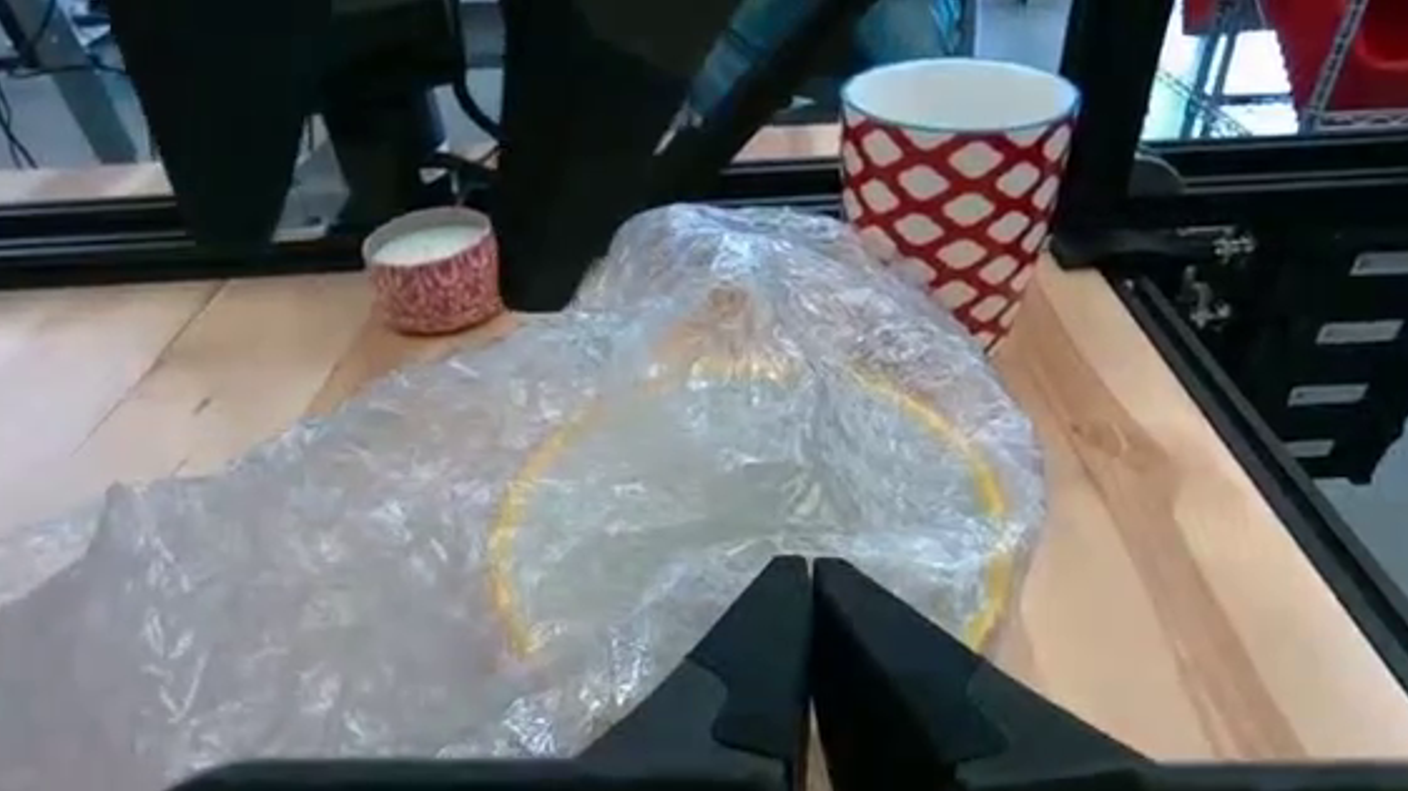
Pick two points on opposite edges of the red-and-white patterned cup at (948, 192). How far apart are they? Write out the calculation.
True size ≈ 7.5 cm
Edges: (845, 165), (1046, 218)
Size in pixels = sqrt((1046 - 845)^2 + (218 - 165)^2) = 208 px
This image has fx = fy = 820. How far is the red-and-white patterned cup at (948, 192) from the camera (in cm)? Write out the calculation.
Depth = focal length * true size / size in pixels = 820 * 7.5 / 208 = 29.6 cm
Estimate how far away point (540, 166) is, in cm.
10.6
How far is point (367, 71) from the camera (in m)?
0.384
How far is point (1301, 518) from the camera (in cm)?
26.3
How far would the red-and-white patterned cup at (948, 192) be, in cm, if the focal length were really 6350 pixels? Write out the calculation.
Depth = focal length * true size / size in pixels = 6350 * 7.5 / 208 = 229.0 cm
